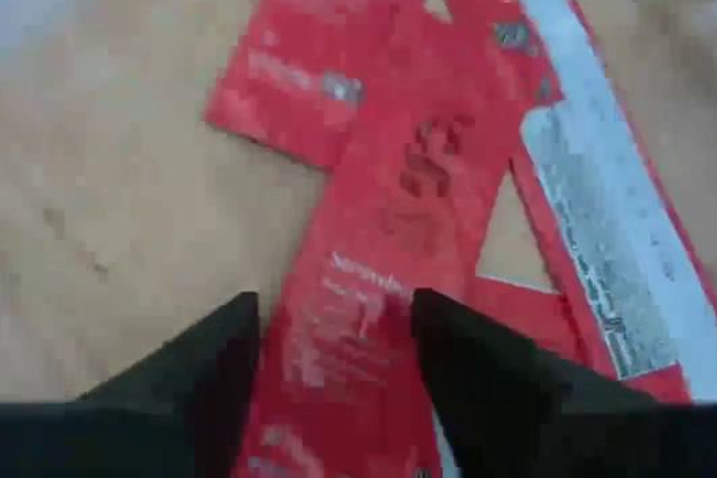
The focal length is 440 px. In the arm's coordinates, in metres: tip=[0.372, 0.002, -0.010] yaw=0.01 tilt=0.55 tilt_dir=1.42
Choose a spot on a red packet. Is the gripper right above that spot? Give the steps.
Red packet: at (390, 223)
Where the gripper would land: (345, 311)
Offset right in the picture ≈ 0.013 m
Offset up in the picture ≈ 0.022 m
Picture right, in the arm's axes = (cos(yaw), sin(yaw)) = (cos(0.01), sin(0.01)) = (1.000, 0.010)
Picture up, in the arm's axes = (-sin(yaw), cos(yaw)) = (-0.010, 1.000)
Move = offset right · picture right + offset up · picture up = 0.013 · (1.000, 0.010) + 0.022 · (-0.010, 1.000) = (0.013, 0.022) m
Target = tip + move = (0.372, 0.002) + (0.013, 0.022) = (0.385, 0.024) m
Length of the move = √(0.013² + 0.022²) = 0.026 m
Lined up (within 0.02 m)? 0.026 ≥ 0.02, so no
